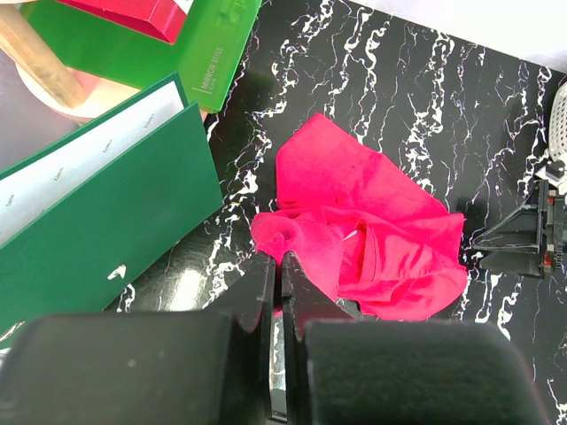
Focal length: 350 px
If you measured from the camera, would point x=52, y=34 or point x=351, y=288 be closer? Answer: Point x=52, y=34
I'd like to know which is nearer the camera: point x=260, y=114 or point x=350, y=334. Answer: Point x=350, y=334
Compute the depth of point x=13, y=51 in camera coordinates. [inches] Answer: 10.7 in
